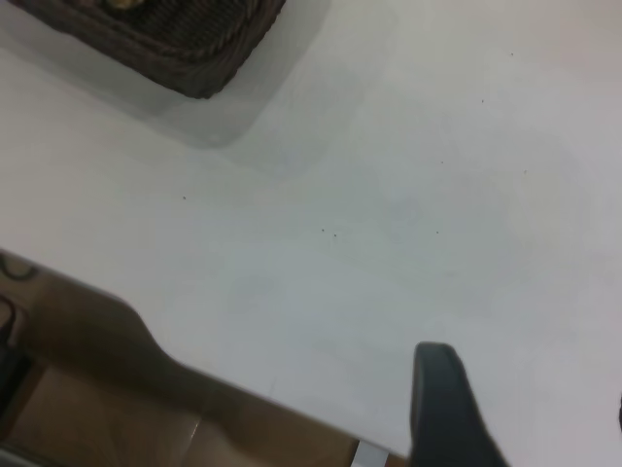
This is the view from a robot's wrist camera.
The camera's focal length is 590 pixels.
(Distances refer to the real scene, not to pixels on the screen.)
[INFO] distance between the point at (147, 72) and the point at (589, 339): 0.365 m
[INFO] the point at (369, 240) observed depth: 0.447 m
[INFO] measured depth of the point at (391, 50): 0.512 m
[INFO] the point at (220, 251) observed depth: 0.436 m
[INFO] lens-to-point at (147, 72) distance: 0.403 m
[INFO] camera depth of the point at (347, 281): 0.434 m
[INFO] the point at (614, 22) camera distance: 0.540 m
